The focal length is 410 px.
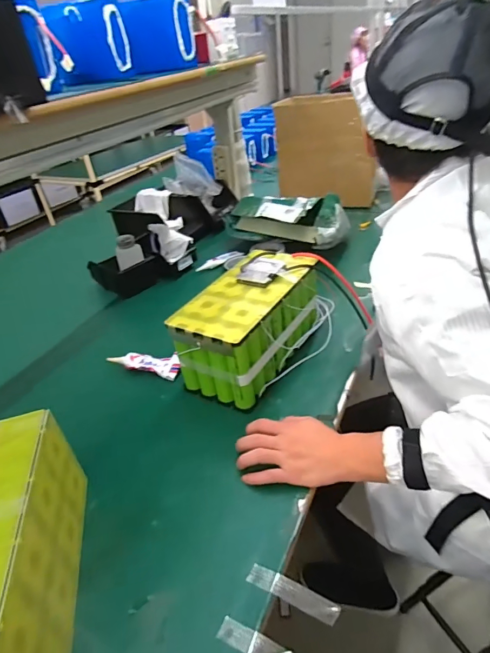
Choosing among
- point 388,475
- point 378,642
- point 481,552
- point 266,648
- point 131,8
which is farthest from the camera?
point 378,642

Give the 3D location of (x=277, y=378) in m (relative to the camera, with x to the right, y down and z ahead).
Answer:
(0.056, 0.090, 0.708)

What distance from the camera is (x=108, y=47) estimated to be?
82.7 centimetres

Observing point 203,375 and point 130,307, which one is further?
point 130,307

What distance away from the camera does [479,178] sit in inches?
20.82

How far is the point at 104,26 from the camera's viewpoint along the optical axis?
2.653 ft

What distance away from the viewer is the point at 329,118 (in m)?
1.207

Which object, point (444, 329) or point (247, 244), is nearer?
point (444, 329)

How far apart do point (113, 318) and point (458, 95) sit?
787 millimetres

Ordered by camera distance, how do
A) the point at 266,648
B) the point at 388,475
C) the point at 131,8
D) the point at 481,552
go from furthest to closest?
1. the point at 131,8
2. the point at 481,552
3. the point at 388,475
4. the point at 266,648

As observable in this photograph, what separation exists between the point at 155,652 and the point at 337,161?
4.111ft

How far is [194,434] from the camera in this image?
2.174 feet

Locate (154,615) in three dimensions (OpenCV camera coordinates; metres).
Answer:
(-0.095, 0.304, 0.433)

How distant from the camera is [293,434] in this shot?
1.833 feet

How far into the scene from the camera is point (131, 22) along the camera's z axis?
84.4 cm

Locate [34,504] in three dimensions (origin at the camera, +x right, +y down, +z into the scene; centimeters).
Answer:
(-21.3, 18.0, 41.8)

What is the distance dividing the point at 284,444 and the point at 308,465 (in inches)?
1.61

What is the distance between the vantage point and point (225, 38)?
41.64 inches

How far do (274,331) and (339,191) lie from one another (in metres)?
0.815

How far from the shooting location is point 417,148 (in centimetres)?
54.7

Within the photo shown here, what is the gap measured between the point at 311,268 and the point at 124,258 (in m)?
0.507

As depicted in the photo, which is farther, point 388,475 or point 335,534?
point 335,534

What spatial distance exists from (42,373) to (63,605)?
470 millimetres
